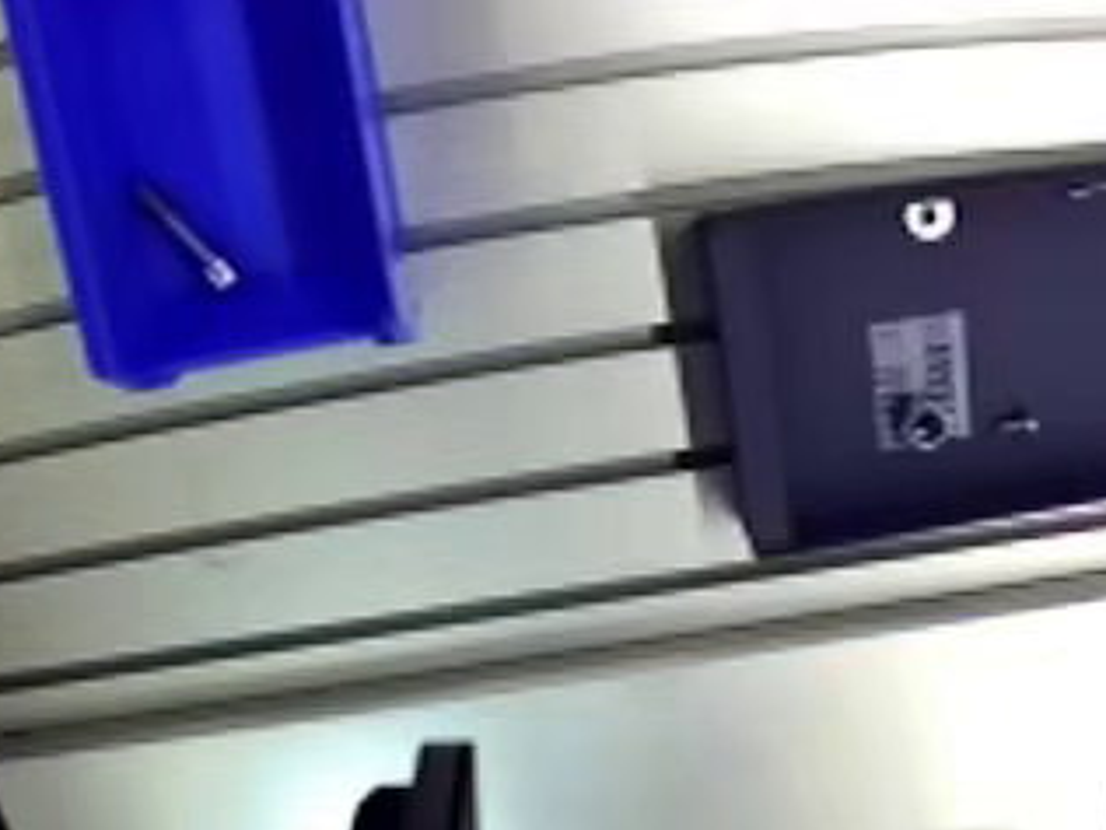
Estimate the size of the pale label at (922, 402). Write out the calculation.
True size ~ 5.0 cm
Opposite edges: (915, 316), (926, 449)
Apparent size = sqrt((926 - 915)**2 + (449 - 316)**2) = 133 px
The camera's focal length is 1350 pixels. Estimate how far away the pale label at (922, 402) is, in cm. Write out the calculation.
Distance = focal length * true size / apparent size = 1350 * 5.0 / 133 = 50.8 cm
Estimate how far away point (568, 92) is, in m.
0.439
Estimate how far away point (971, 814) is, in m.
0.576
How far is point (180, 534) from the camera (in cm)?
51.4
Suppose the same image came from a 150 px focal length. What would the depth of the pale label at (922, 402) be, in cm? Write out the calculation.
Distance = focal length * true size / apparent size = 150 * 5.0 / 133 = 5.6 cm
